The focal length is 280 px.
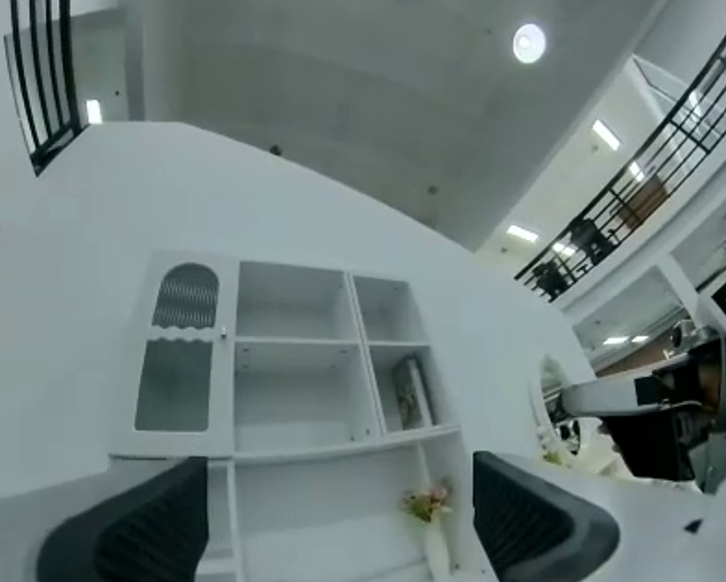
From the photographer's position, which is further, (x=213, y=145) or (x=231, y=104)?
(x=231, y=104)

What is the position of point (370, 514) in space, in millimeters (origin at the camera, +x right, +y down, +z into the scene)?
(35, 737, 753)

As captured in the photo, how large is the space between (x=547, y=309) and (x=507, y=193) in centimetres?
389.2

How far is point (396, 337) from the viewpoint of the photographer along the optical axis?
3.923ft

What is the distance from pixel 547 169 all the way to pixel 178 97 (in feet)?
21.566

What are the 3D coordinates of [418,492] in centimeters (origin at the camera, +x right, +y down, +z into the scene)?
(20.2, 68.6, 80.7)

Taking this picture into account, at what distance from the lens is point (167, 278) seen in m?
0.754

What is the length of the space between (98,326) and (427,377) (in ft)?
4.107

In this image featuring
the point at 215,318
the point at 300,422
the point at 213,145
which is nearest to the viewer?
the point at 215,318

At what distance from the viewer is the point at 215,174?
1.584 m

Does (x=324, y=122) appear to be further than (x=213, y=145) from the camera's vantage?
Yes

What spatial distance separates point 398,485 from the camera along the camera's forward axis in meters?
0.853

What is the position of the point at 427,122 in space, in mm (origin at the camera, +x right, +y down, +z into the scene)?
(1165, -3006, 4624)

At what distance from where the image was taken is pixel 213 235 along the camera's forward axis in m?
1.258

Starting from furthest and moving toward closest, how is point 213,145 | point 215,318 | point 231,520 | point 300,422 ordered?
point 213,145, point 300,422, point 215,318, point 231,520

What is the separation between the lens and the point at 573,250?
14.015 feet

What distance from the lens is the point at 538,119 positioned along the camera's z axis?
415.2 centimetres

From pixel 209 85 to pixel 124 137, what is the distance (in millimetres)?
2922

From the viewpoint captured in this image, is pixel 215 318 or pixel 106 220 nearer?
pixel 215 318

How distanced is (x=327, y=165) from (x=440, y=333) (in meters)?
4.551

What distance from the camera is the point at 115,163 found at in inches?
53.07

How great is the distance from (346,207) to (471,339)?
1.151m

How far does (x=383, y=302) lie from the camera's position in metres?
1.249
